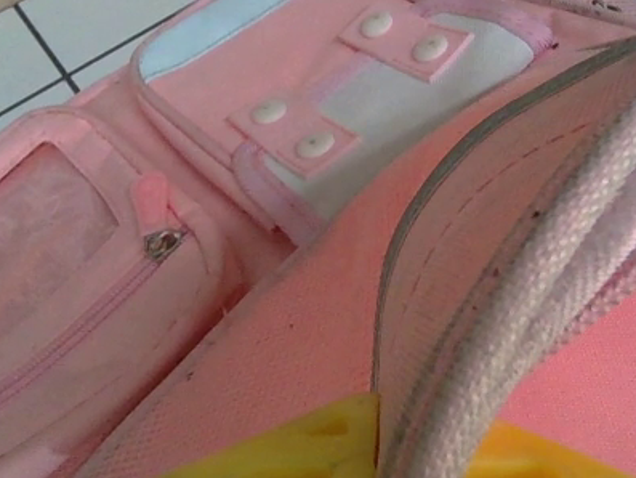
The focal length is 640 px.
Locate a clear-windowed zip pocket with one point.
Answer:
[45,246]

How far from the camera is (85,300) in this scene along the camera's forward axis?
0.235 meters

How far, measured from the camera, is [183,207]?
240mm

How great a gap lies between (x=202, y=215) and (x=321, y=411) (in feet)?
0.517

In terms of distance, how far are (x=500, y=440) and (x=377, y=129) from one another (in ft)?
0.538

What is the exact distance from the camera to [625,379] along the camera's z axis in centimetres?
14.5

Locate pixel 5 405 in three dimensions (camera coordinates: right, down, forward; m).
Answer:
(-0.101, 0.053, 0.218)

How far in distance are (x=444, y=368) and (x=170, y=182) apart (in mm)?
207

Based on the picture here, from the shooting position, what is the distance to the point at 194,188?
0.808 ft

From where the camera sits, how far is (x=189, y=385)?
174 millimetres

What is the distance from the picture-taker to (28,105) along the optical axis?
1.303 feet

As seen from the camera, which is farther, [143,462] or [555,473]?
[143,462]

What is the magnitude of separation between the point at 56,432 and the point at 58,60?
0.933 feet

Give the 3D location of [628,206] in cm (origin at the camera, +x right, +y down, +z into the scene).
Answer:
(2.7, -0.3, 5.3)

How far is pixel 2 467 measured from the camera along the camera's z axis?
0.203 m

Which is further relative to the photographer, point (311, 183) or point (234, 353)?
point (311, 183)

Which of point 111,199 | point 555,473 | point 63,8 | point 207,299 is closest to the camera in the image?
point 555,473

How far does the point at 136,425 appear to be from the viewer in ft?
0.572
